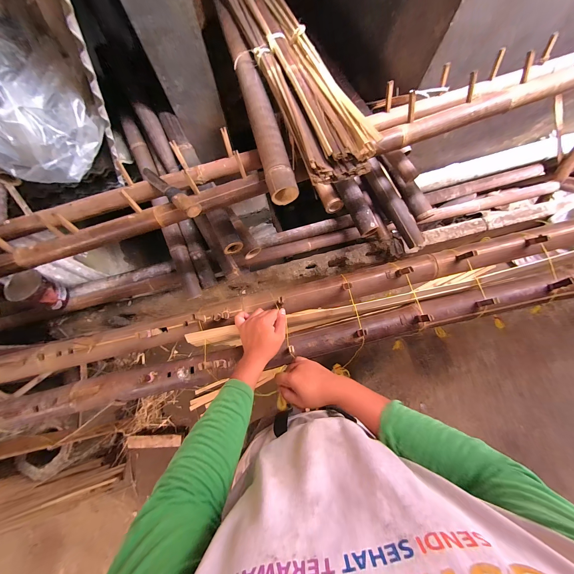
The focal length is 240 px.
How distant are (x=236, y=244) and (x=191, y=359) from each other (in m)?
0.460

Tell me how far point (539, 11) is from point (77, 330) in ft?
7.136

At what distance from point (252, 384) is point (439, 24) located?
1204 mm

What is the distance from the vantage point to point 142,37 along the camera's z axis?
785mm

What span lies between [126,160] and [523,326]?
7.878ft

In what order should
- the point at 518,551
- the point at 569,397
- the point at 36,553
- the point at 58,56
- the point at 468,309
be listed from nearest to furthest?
the point at 518,551, the point at 468,309, the point at 58,56, the point at 36,553, the point at 569,397

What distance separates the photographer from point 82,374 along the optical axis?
1126 mm

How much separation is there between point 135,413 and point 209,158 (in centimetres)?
137.7

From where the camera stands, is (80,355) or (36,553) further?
(36,553)

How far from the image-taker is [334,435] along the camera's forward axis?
1.267 feet

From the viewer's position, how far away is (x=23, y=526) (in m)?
1.043

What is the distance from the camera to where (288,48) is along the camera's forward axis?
690 millimetres

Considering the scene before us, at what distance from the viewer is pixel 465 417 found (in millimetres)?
1348

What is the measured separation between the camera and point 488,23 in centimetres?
75.2

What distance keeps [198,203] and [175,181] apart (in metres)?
0.164

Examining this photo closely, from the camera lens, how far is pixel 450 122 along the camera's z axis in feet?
2.323

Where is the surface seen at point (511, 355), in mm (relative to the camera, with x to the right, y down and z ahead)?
(1342, 408, 1447)

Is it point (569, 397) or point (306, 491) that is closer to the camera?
point (306, 491)

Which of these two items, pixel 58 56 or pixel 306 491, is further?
pixel 58 56

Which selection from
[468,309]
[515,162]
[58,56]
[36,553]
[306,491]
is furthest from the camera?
[515,162]

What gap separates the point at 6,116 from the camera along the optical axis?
709mm

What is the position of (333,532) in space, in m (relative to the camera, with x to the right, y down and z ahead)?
(0.043, 0.225, 0.221)

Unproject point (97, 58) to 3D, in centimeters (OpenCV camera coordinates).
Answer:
(-75.6, -91.1, 96.3)
